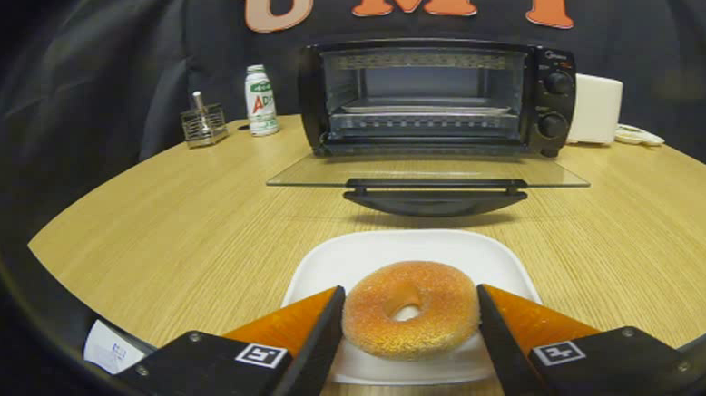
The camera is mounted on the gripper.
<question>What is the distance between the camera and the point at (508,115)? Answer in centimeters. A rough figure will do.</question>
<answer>~31 cm</answer>
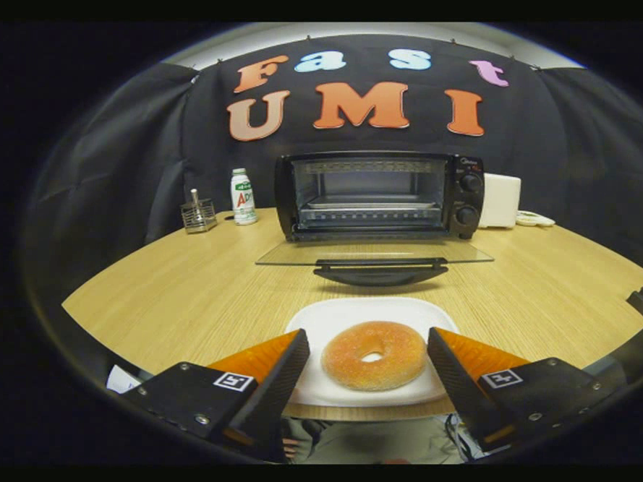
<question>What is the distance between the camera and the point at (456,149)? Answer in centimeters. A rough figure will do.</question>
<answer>~74 cm</answer>
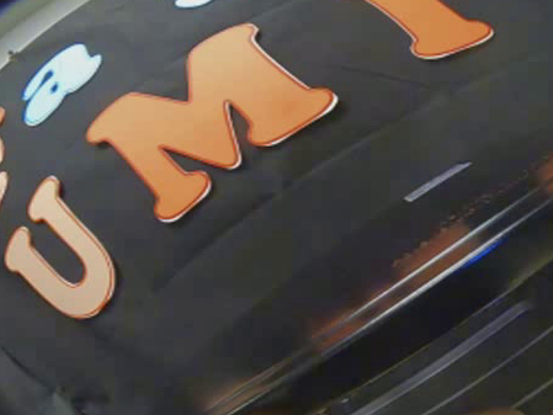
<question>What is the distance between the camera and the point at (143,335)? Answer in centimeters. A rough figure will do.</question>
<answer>~74 cm</answer>
